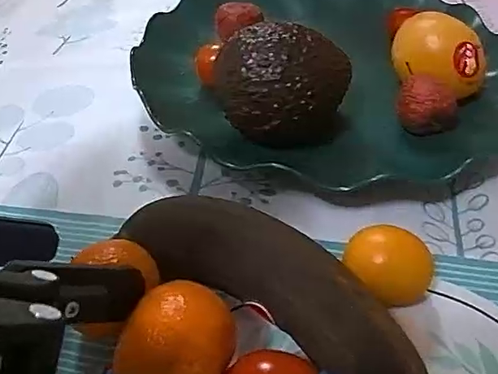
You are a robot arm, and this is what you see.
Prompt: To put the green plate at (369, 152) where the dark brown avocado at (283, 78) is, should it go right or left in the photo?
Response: left

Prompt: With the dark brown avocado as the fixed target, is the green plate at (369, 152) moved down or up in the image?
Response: up

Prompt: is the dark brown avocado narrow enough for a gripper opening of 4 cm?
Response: Nope

